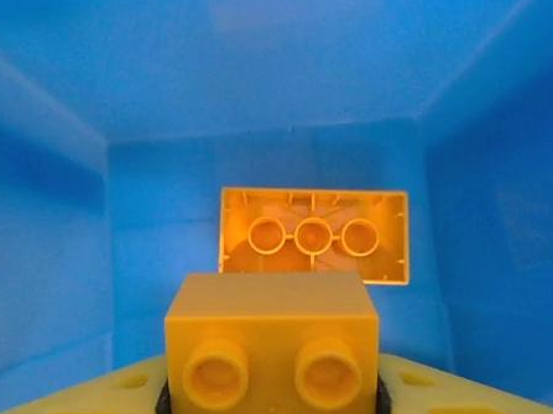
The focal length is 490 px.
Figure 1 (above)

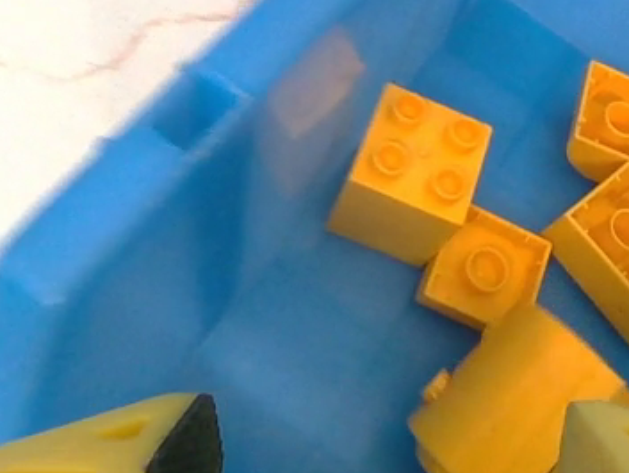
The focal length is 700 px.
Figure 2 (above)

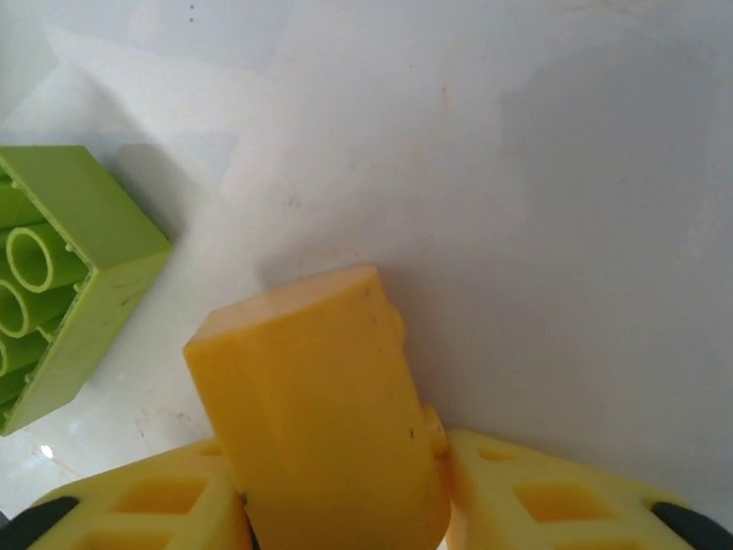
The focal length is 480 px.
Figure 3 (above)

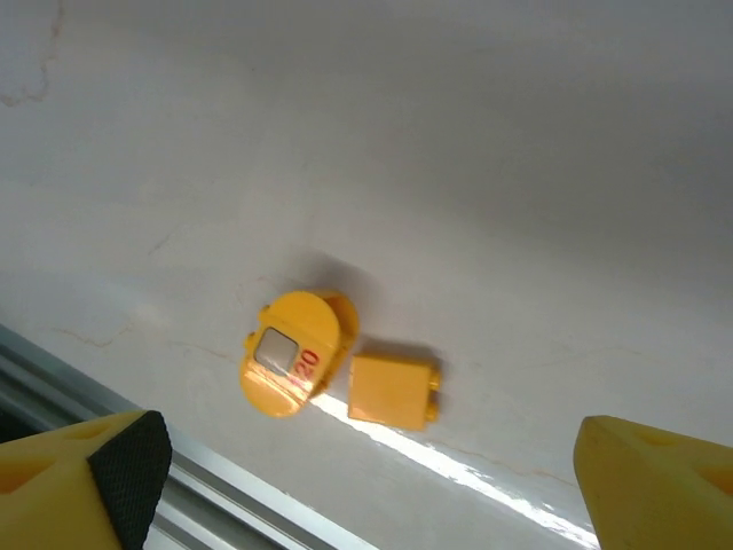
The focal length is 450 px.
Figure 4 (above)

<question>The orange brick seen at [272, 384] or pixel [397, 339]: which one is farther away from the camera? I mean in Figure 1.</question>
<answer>Pixel [397, 339] sits farther back.</answer>
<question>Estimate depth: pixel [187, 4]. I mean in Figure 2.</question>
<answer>Estimated at 9.2 inches.</answer>
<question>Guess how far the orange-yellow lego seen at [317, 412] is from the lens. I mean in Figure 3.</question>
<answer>Maybe 2.6 inches.</answer>
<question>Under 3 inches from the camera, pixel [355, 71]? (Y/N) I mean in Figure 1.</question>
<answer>N</answer>
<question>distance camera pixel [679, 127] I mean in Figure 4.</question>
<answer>That's 7.6 inches.</answer>
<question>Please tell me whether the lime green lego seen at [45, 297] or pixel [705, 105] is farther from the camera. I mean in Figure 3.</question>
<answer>The lime green lego seen at [45, 297] is further away.</answer>
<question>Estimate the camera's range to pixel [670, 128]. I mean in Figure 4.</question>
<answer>Around 7.6 inches.</answer>
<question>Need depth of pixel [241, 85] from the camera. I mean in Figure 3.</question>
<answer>Close to 3.5 inches.</answer>
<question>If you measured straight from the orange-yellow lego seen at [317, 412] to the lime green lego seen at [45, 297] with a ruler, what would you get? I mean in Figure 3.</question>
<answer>That's roughly 2.8 inches.</answer>
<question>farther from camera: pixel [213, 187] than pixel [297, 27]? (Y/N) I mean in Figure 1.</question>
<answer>Y</answer>
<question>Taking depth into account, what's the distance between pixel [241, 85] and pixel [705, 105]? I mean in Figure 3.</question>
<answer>Best guess: 2.9 inches.</answer>
